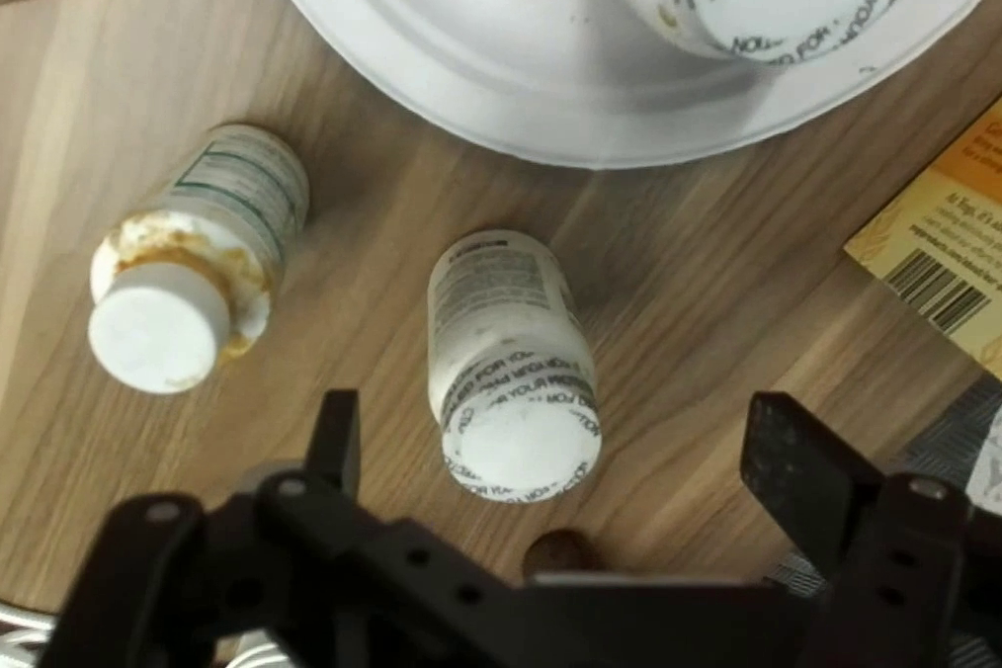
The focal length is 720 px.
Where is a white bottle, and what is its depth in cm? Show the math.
Position in the image: (189, 261)
Edge pixels: (145, 206), (265, 325)
Size in the image = sqrt((265 - 145)**2 + (325 - 206)**2) = 169 px
True size ~ 3.7 cm
Distance = focal length * true size / size in the image = 720 * 3.7 / 169 = 15.8 cm
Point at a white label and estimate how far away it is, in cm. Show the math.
Position in the image: (245, 175)
Edge pixels: (199, 153), (304, 219)
Size in the image = sqrt((304 - 199)**2 + (219 - 153)**2) = 124 px
True size ~ 3.4 cm
Distance = focal length * true size / size in the image = 720 * 3.4 / 124 = 19.7 cm
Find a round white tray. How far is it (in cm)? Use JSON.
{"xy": [487, 37], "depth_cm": 19.9}
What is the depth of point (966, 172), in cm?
21.1
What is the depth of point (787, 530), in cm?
14.2
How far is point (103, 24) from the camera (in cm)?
20.9
